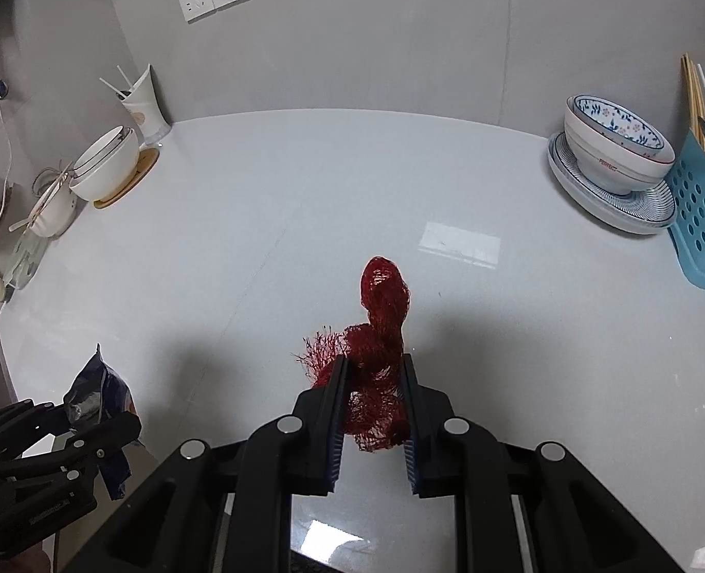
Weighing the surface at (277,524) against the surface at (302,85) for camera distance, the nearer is the surface at (277,524).
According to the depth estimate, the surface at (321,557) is 16 cm from the camera.
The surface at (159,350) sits 28 cm from the camera.
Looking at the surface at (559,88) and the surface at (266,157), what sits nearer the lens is the surface at (559,88).
